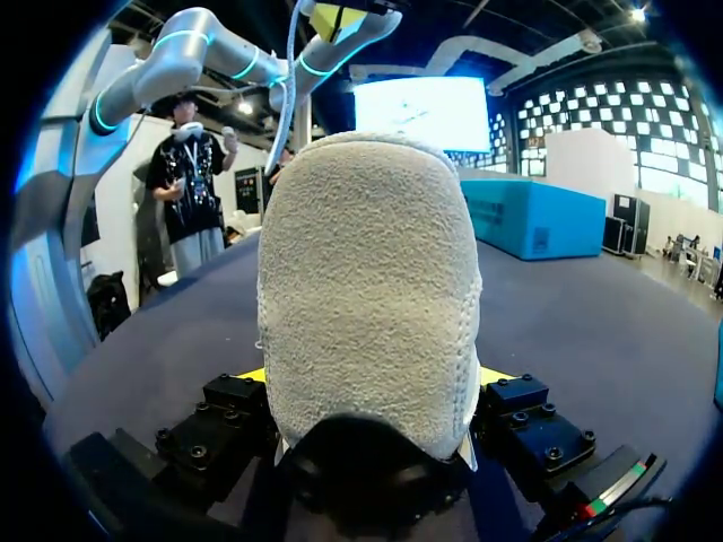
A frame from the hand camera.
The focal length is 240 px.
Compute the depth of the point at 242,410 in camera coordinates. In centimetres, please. about 6cm
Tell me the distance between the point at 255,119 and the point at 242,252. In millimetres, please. about 5788mm
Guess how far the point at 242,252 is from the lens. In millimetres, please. about 498mm
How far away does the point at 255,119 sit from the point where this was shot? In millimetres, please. about 4162mm
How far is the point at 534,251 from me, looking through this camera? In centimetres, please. about 36cm
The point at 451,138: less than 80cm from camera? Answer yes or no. no
